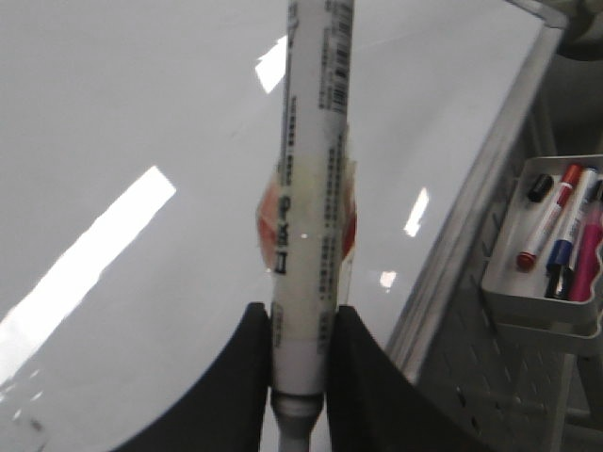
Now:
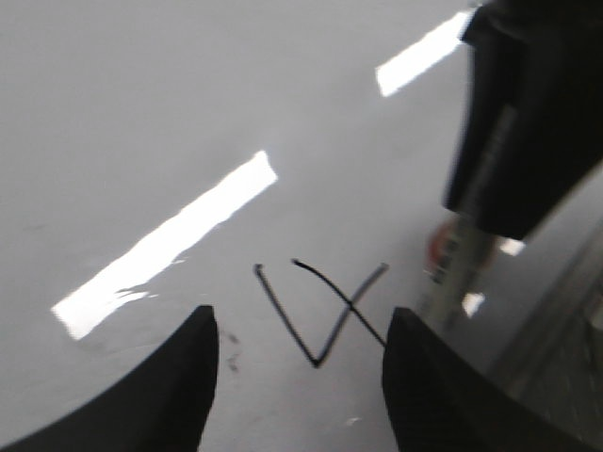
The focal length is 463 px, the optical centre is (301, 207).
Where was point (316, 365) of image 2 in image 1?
hidden
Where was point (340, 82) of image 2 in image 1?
[163, 70]
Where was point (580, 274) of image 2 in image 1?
[449, 240]
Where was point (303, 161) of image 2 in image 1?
[122, 168]
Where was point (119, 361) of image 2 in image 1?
out of view
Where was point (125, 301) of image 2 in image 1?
out of view
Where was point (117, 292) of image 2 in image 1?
out of view
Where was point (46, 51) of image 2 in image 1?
out of view
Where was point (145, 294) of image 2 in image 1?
out of view
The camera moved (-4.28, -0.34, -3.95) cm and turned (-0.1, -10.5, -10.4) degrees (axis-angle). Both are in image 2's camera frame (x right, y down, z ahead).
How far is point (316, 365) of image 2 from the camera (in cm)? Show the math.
In image 1: hidden, so can't triangulate
Depth ≈ 22.7 cm
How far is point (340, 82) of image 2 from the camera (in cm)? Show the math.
In image 1: (163, 70)
Lens distortion: small
Corrected for the turn = (163, 70) rotated by (0.1, 10.5, 10.4) degrees = (277, 59)
Shift in x = 277 − 340 = -63 px
Pixels from centre = 277 − 301 = -24 px
Depth = (focal length × move right − pixels from centre × move ahead) / shift = (463 × (-4.28) − (-24) × (-3.95)) / (-63) = (-1981.64 − 94.8) / (-63) = -2076.44 / (-63) = 33.0 cm
